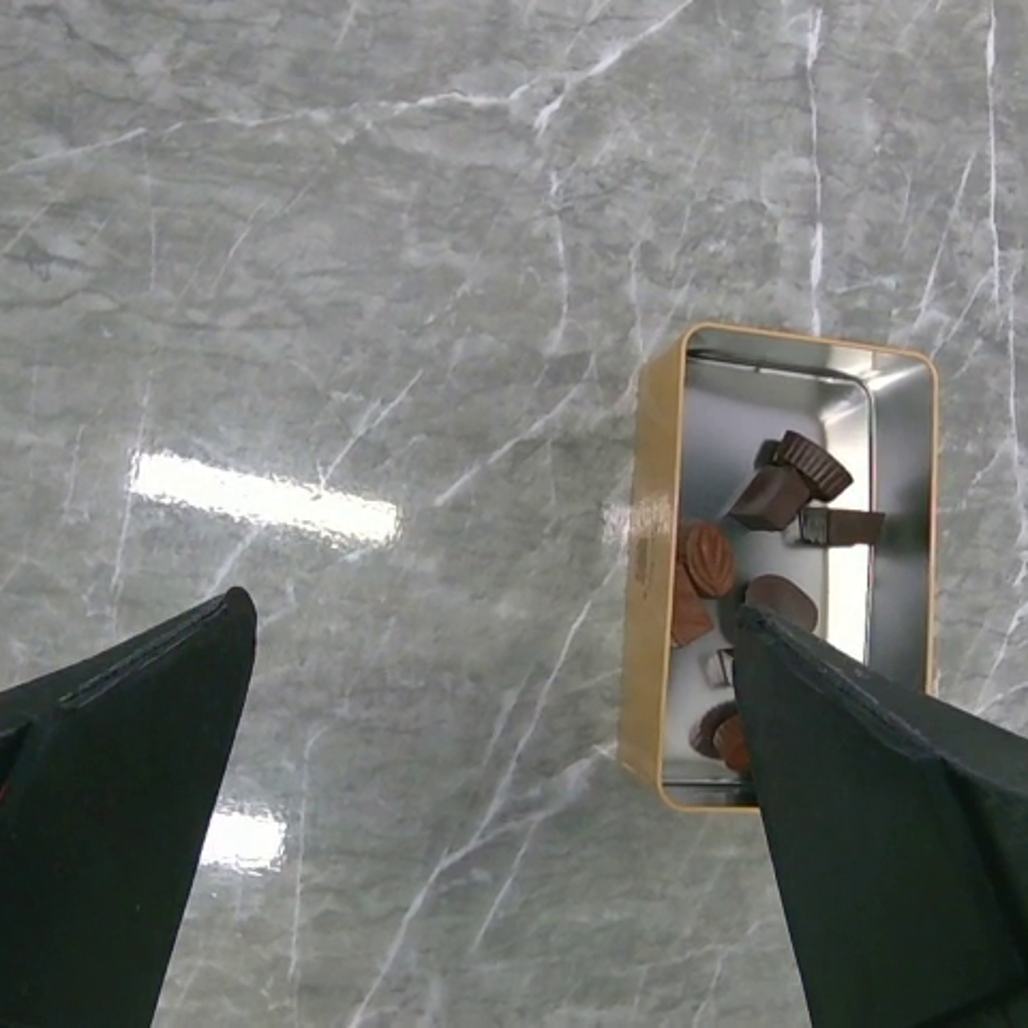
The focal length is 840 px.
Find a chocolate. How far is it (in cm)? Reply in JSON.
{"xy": [829, 480], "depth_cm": 36.3}
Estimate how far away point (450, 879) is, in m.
0.345
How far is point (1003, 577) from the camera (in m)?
0.405
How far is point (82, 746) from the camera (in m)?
0.093
